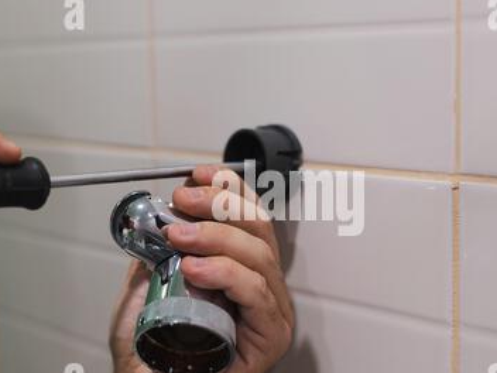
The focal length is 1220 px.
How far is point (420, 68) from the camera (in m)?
0.750
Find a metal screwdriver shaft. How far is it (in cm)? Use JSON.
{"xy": [132, 175], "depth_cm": 73.6}
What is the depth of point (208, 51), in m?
0.868
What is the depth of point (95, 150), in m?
0.969
